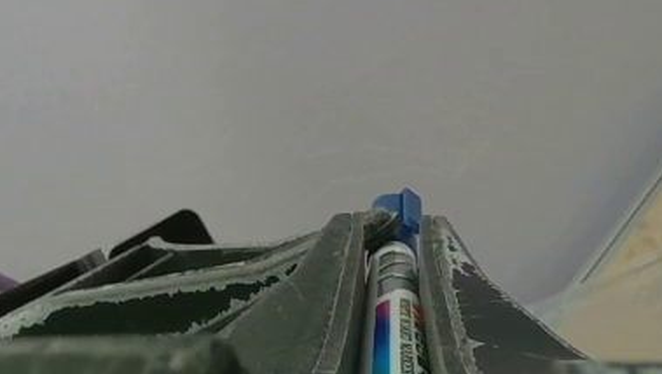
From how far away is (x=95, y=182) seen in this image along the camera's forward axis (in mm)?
556

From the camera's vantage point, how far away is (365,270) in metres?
0.12

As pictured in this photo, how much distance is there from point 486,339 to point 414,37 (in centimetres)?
53.8

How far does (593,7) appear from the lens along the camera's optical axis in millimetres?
642

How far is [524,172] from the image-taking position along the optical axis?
652 mm

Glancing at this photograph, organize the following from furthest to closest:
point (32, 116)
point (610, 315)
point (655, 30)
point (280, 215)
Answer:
1. point (655, 30)
2. point (280, 215)
3. point (32, 116)
4. point (610, 315)

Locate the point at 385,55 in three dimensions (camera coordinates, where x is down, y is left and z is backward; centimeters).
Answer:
(-10.5, -4.4, -59.7)

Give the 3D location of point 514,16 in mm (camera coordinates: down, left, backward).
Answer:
(-144, -156, -622)

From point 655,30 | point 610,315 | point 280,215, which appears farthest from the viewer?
point 655,30

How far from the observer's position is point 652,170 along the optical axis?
0.69 meters

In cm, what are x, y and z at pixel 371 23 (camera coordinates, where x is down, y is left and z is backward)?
(-12.9, -3.3, -59.0)

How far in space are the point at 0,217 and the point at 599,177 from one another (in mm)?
488

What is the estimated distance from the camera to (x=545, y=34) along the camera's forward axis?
634 mm

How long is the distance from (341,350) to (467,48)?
1.843 feet

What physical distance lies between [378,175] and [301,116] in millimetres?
80

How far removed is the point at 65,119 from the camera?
1.779ft

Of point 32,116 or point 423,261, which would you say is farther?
point 32,116

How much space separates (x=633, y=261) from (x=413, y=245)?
506 mm

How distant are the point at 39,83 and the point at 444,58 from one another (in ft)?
1.00

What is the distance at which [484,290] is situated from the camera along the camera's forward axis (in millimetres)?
99

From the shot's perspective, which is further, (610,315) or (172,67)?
(172,67)

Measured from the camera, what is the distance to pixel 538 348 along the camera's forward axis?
3.25 inches
